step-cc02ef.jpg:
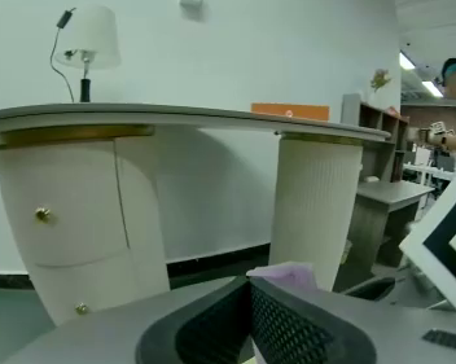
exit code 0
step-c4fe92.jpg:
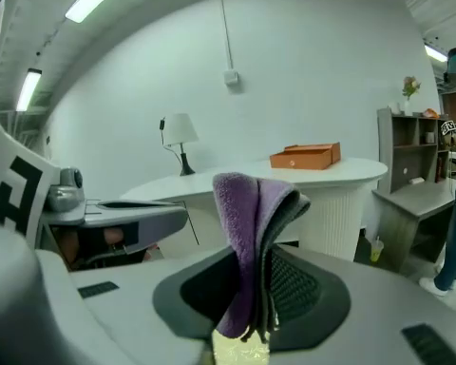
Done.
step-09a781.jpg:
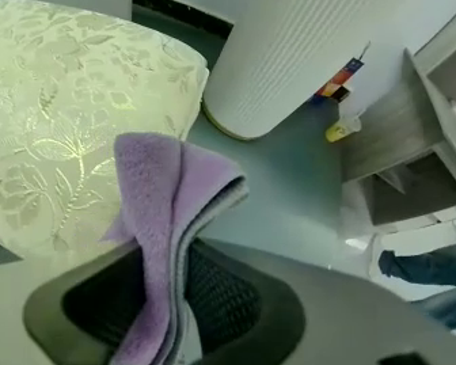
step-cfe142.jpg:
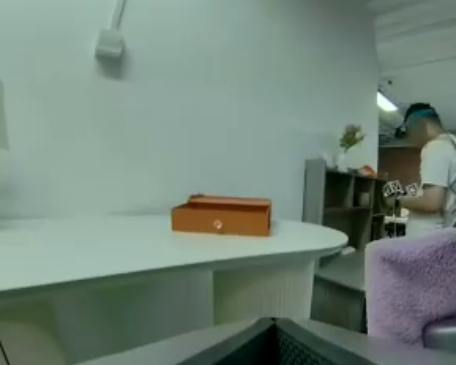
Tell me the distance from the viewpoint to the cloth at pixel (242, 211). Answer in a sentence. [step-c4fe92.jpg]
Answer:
Relative to the camera, the cloth at pixel (242, 211) sits at a depth of 0.097 m.
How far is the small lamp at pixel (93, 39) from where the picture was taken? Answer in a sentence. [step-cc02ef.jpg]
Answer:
The small lamp at pixel (93, 39) lies at roughly 0.443 m from the camera.
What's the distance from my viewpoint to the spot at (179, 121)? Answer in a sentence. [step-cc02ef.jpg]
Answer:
By my estimate, the spot at (179, 121) is 0.312 m from the camera.
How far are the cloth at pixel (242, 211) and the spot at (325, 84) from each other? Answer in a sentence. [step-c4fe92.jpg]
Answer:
The real-world distance between the cloth at pixel (242, 211) and the spot at (325, 84) is approximately 1.044 m.
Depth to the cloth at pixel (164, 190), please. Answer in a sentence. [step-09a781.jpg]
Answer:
The cloth at pixel (164, 190) lies at roughly 0.096 m from the camera.
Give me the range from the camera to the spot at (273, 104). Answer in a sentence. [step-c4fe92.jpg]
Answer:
The spot at (273, 104) appears at a camera distance of 0.797 m.
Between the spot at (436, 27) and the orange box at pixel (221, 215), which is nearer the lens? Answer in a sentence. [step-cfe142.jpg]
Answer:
Of the orange box at pixel (221, 215) and the spot at (436, 27), nearest the camera position is the orange box at pixel (221, 215).
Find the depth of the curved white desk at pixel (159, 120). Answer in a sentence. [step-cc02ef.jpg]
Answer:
The z-distance from the camera to the curved white desk at pixel (159, 120) is 0.297 m.
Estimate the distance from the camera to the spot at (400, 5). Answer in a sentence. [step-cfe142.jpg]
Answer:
The spot at (400, 5) appears at a camera distance of 1.518 m.
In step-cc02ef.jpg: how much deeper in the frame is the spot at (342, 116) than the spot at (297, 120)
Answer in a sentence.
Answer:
Relative to the camera, the spot at (342, 116) is deeper than the spot at (297, 120) by 0.733 m.
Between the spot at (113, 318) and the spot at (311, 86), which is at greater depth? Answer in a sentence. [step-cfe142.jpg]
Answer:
Seen from the camera, of the spot at (113, 318) and the spot at (311, 86) the further one is the spot at (311, 86).
